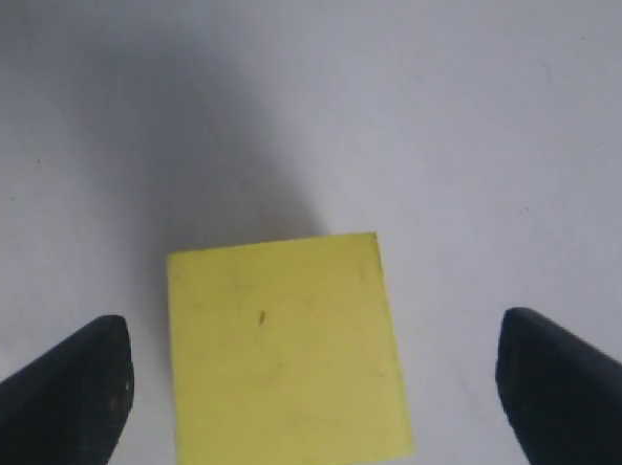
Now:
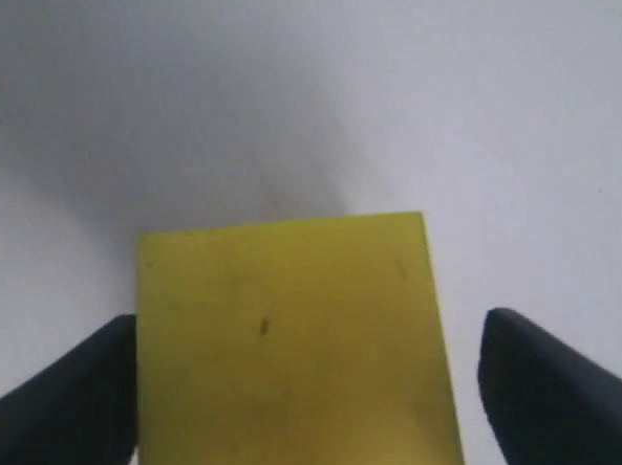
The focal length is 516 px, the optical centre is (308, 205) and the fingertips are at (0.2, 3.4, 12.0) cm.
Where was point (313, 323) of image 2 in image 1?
[297, 315]
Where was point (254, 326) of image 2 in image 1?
[254, 318]
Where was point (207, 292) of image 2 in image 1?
[219, 295]
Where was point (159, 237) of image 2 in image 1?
[181, 255]
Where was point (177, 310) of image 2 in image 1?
[199, 309]
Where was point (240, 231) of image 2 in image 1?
[242, 251]
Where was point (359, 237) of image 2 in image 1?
[329, 252]
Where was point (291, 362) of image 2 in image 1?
[282, 343]
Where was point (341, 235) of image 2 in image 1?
[316, 251]
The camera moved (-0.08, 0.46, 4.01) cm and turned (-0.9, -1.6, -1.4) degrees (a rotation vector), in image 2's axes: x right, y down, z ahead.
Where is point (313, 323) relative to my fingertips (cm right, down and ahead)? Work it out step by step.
Match in image 1: (297, 315)
Lens distortion: small
With the camera's turn undone = (297, 315) rotated by (0.9, 1.6, 1.4) degrees = (309, 306)
Shift in y = 306 - 323 = -17 px
Pixels from centre = 306 - 205 = 101 px
Depth = (focal length · move down - pixels from centre · move ahead) / shift = (516 · 0.46 - 101 · 4.01) / (-17) = (237.36 - 405.01) / (-17) = -167.65 / (-17) = 9.9 cm
Right of the camera = (x - centre x) · depth / focal length = (313 - 308) · 9.9 / 516 = 0.1 cm
Down from the camera = (y - centre y) · depth / focal length = (323 - 205) · 9.9 / 516 = 2.3 cm
From the fingertips = (right, down, depth) - fingertips = (0.1, 2.3, 9.9) - (0.2, 3.4, 12.0) = (-0.1, -1.1, -2.1) cm
Between the fingers? maybe
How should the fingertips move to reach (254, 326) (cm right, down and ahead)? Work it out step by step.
Match in image 1: (254, 318)
Lens distortion: small
With the camera's turn undone = (254, 318) rotated by (0.9, 1.6, 1.4) degrees = (266, 308)
Shift in y = 308 - 326 = -18 px
Pixels from centre = 308 - 205 = 103 px
Depth = (focal length · move down - pixels from centre · move ahead) / shift = (516 · 0.46 - 103 · 4.01) / (-18) = (237.36 - 413.03) / (-18) = -175.67 / (-18) = 9.8 cm
Right of the camera = (x - centre x) · depth / focal length = (254 - 308) · 9.8 / 516 = -1.0 cm
Down from the camera = (y - centre y) · depth / focal length = (326 - 205) · 9.8 / 516 = 2.3 cm
From the fingertips = (right, down, depth) - fingertips = (-1.0, 2.3, 9.8) - (0.2, 3.4, 12.0) = (-1.2, -1.1, -2.2) cm
Between the fingers? maybe
